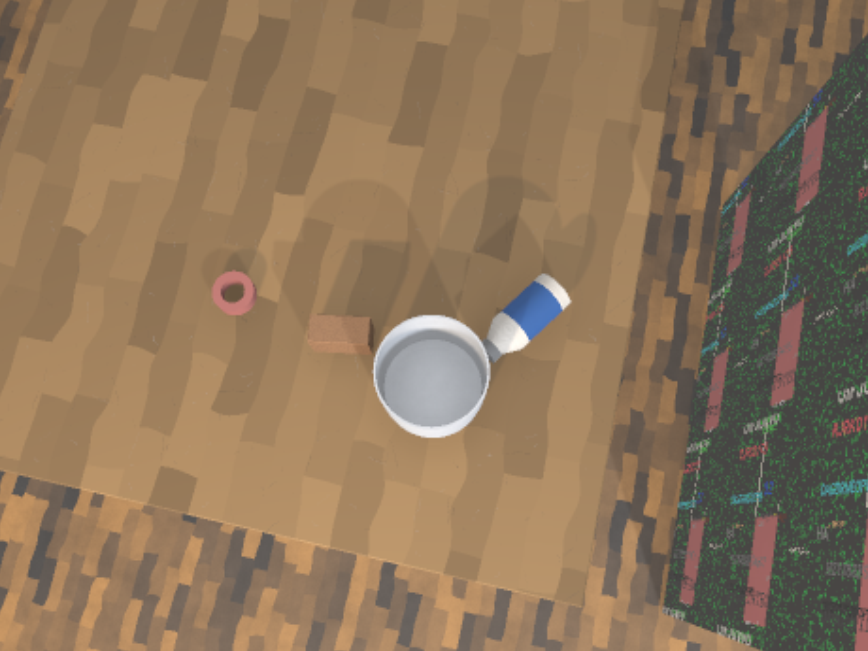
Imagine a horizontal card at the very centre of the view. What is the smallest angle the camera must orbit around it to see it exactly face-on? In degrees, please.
15
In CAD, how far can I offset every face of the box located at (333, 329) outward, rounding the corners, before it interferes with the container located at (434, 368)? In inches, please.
0.9
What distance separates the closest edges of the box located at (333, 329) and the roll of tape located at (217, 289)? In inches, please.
3.5
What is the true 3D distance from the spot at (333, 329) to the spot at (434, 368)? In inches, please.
5.6
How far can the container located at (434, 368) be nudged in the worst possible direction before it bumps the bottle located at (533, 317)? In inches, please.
0.3
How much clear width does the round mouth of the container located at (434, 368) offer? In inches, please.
5.1
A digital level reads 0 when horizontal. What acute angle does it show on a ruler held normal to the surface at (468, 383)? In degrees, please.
89
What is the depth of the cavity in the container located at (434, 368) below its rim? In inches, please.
4.0
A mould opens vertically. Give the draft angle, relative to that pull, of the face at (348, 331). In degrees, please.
90
